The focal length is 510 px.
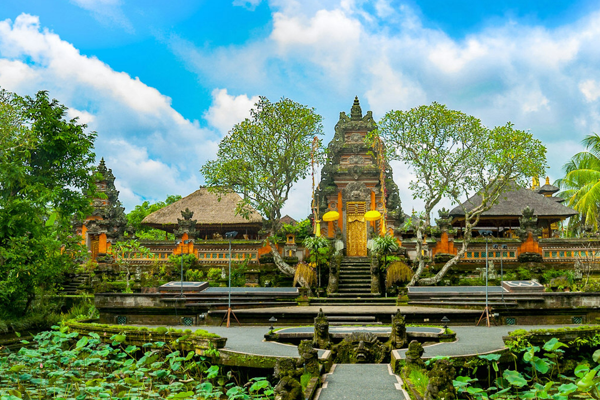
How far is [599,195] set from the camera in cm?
2581

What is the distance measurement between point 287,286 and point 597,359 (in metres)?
14.0

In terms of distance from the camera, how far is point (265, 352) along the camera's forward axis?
28.2ft

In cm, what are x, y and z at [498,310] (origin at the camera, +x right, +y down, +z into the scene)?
(513, 286, 1276)

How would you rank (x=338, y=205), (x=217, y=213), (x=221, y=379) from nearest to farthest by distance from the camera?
1. (x=221, y=379)
2. (x=338, y=205)
3. (x=217, y=213)

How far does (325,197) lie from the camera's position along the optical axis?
24816 millimetres

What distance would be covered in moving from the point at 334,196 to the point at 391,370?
55.3ft

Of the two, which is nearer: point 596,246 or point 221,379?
point 221,379

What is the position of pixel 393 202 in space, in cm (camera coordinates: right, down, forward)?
(453, 12, 2446)

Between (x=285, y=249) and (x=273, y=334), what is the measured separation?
1079cm

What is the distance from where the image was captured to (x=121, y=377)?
8443 millimetres

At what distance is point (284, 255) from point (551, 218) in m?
15.3

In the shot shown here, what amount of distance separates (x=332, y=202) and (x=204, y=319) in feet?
39.3

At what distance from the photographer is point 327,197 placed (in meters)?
24.8

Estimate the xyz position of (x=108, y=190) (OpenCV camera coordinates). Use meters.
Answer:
(-9.46, -0.46, 26.94)

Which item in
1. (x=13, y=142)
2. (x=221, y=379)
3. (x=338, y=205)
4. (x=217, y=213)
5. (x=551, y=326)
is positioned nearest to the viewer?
(x=221, y=379)

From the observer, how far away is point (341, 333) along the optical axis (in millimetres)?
9880

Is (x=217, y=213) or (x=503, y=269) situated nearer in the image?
(x=503, y=269)

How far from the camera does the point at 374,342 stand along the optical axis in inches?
357

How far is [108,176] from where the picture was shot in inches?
1074

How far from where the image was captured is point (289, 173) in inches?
890

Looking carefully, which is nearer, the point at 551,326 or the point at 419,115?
the point at 551,326

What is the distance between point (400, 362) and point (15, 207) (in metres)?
12.2
